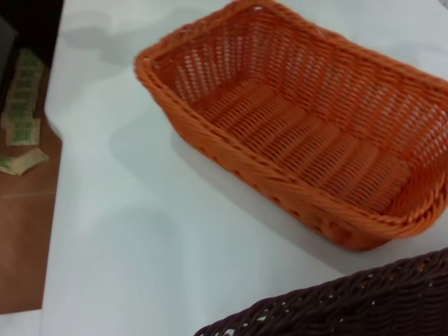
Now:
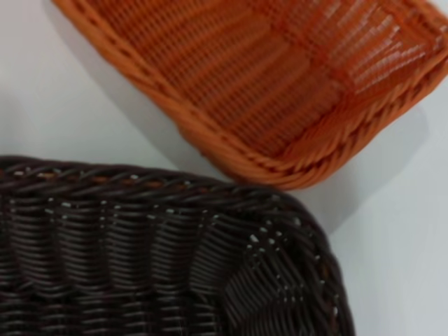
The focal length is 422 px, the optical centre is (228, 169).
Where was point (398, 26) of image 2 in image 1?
[443, 111]
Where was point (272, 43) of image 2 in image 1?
[345, 141]
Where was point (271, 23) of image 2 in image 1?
[340, 127]
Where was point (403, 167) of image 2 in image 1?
out of view
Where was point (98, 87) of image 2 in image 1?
[226, 196]
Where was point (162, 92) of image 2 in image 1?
[296, 183]
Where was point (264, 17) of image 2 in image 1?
[334, 124]
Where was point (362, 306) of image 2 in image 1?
out of view
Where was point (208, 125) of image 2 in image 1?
[334, 200]
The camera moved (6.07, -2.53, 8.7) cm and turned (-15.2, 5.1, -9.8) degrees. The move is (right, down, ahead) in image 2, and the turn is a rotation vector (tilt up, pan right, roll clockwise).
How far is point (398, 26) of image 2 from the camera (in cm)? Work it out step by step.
Same point in image 1: (443, 111)
Lens distortion: small
Corrected for the turn = (443, 111) rotated by (15.2, -5.1, 9.8) degrees = (426, 32)
Shift in x = 426 - 398 = 28 px
Pixels from centre = 426 - 228 = 198 px
Depth = (focal length * move right - pixels from centre * move ahead) / shift = (422 * 6.07 - 198 * 8.7) / 28 = (2561.54 - 1722.6) / 28 = 838.94 / 28 = 30.0 cm
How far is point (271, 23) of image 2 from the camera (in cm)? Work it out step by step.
Same point in image 1: (340, 127)
Lens distortion: small
Corrected for the turn = (340, 127) rotated by (15.2, -5.1, 9.8) degrees = (321, 29)
Shift in x = 321 - 271 = 50 px
Pixels from centre = 321 - 228 = 93 px
Depth = (focal length * move right - pixels from centre * move ahead) / shift = (422 * 6.07 - 93 * 8.7) / 50 = (2561.54 - 809.1) / 50 = 1752.44 / 50 = 35.0 cm
